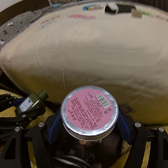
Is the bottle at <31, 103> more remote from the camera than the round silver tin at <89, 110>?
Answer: Yes
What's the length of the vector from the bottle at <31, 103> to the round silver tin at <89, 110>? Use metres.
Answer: Best guess: 0.12 metres.
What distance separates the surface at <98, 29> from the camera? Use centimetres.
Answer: It's 14 centimetres away.
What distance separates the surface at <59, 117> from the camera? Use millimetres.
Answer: About 91 millimetres.
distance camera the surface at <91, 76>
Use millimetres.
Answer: Estimated at 135 millimetres.
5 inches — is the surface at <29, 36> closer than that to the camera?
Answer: No
